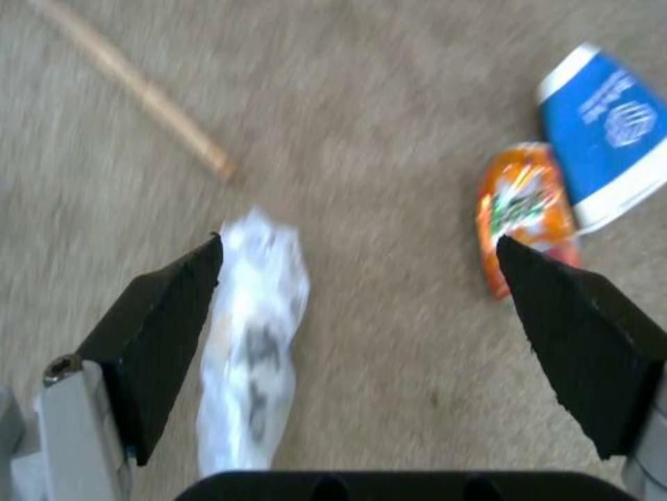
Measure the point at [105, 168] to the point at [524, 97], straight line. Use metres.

0.460m

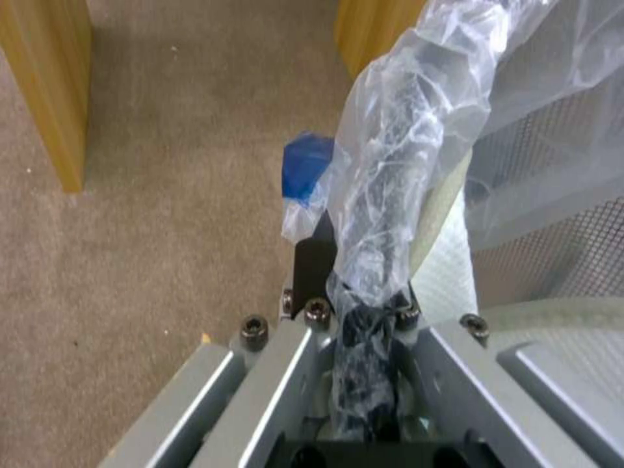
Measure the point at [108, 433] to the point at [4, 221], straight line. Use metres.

0.326m

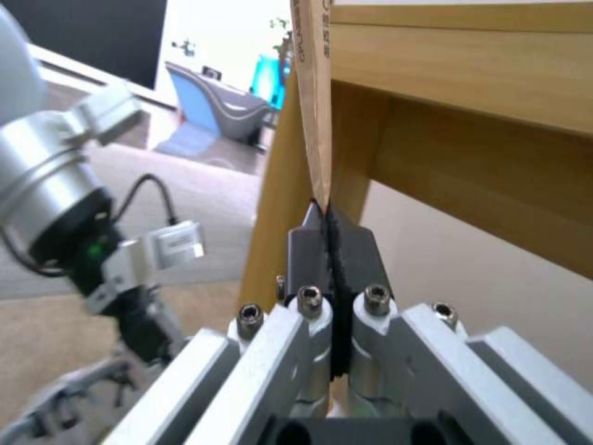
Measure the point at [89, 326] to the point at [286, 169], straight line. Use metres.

0.706m

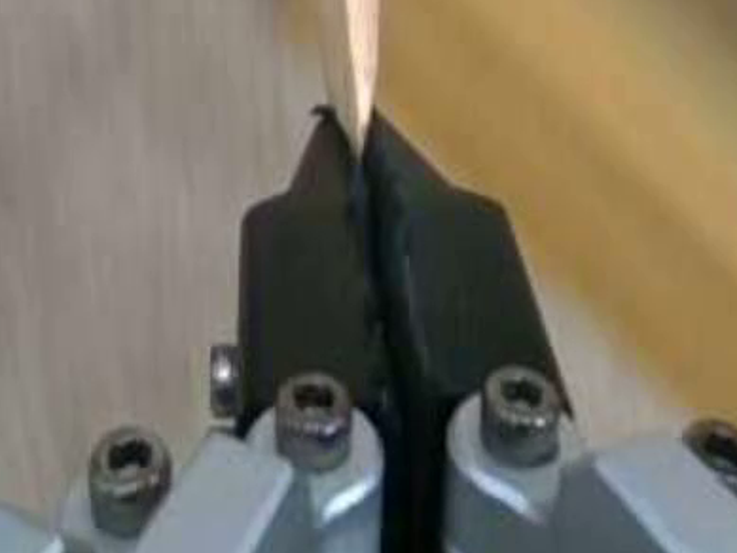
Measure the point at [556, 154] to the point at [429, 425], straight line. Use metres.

0.467m

